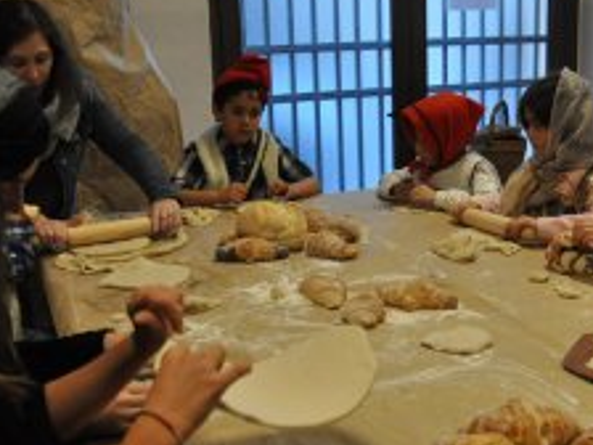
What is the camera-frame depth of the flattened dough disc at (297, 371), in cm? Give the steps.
Edge pixels: (224, 407), (371, 344)
Physical size parallel to the image plane ≈ 22.6 cm
Size in pixels = sqrt((371 - 224)^2 + (407 - 344)^2) = 160 px
Focal length ≈ 920 px
Distance from the camera = focal length * physical size / size in pixels = 920 * 22.6 / 160 = 129.9 cm
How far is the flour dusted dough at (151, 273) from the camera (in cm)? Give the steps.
Edge pixels: (101, 280), (191, 274)
Physical size parallel to the image plane ≈ 23.2 cm
Size in pixels = sqrt((191 - 101)^2 + (280 - 274)^2) = 90 px
Distance from the camera = focal length * physical size / size in pixels = 920 * 23.2 / 90 = 237.2 cm
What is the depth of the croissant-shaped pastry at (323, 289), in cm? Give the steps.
Edge pixels: (298, 291), (348, 291)
Physical size parallel to the image plane ≈ 11.3 cm
Size in pixels = 348 - 298 = 50 px
Distance from the camera = focal length * physical size / size in pixels = 920 * 11.3 / 50 = 207.9 cm
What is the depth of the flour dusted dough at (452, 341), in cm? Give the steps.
Edge pixels: (420, 340), (492, 340)
Physical size parallel to the image plane ≈ 14.2 cm
Size in pixels = 492 - 420 = 72 px
Distance from the camera = focal length * physical size / size in pixels = 920 * 14.2 / 72 = 181.4 cm
